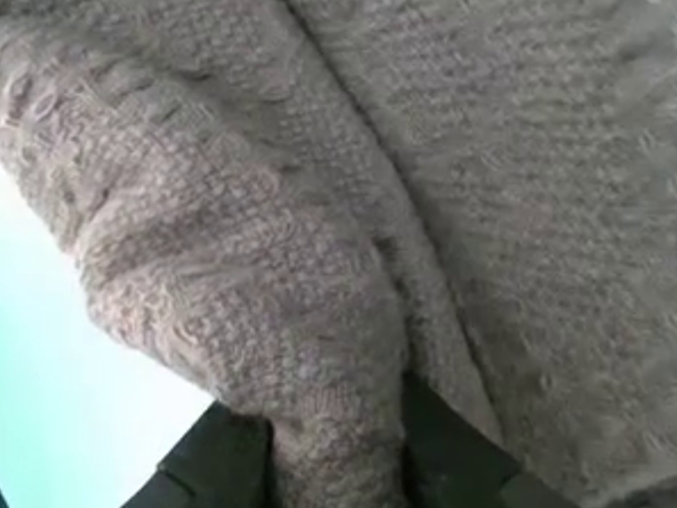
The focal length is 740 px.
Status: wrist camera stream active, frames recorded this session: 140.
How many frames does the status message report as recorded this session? 140 frames.
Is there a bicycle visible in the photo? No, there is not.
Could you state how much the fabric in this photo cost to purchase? The purchase price of the fabric cannot be determined from the photo.
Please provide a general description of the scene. A textured, greyish-brown woven fabric fills most of the view, with its material bunched and folded. Dark gripper fingers are visible at the bottom edge, on either side of a gathered portion of the fabric. A bright, white to pale green area appears at the lower left.
From where this photo was taken, how far away is the point at x=347, y=165, in metres? Just the number. 0.110
At what distance from the camera does the towel at x=297, y=361 appear, in metres? Just the number. 0.086
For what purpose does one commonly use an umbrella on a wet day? One commonly uses an umbrella to stay dry in the rain.
